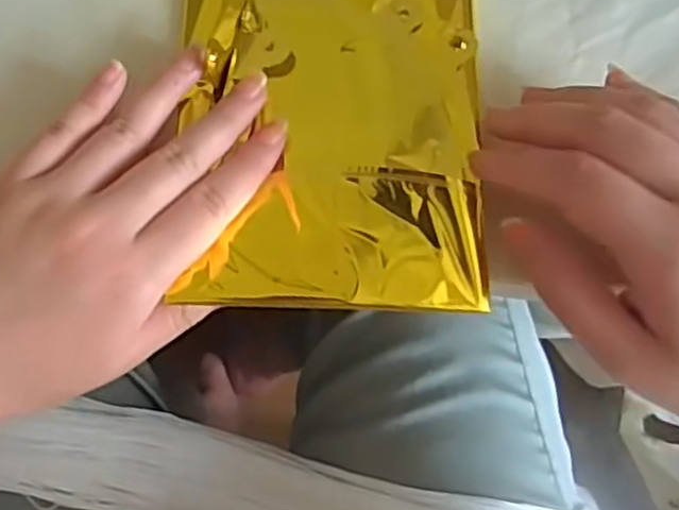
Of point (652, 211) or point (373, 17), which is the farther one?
point (373, 17)

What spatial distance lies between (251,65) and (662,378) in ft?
0.616

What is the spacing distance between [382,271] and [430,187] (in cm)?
4.0

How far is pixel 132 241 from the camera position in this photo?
26.1 cm

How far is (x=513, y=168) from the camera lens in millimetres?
266

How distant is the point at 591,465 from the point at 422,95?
72.0cm

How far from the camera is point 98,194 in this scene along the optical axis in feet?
0.863

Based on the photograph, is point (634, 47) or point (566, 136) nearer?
point (566, 136)

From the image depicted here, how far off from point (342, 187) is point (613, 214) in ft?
0.329

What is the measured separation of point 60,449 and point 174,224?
0.264 metres

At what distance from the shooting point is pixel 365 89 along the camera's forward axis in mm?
300

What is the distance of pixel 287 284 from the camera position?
0.285 m

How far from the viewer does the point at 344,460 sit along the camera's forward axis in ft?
1.626

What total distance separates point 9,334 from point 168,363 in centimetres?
71.6

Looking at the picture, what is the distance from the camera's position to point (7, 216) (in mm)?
256

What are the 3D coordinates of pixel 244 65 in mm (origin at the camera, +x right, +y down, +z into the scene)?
(-39, -79, 297)

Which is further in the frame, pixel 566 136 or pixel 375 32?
pixel 375 32

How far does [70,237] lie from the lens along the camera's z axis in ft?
0.828

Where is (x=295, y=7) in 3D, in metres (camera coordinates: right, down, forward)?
(-0.019, -0.105, 0.302)

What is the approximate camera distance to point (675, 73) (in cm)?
31.9

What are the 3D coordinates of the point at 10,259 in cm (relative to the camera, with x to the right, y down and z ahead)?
(-11.4, 0.1, 25.1)

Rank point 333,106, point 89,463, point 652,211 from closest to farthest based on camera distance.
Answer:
point 652,211, point 333,106, point 89,463

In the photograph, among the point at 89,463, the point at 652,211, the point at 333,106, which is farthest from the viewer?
the point at 89,463
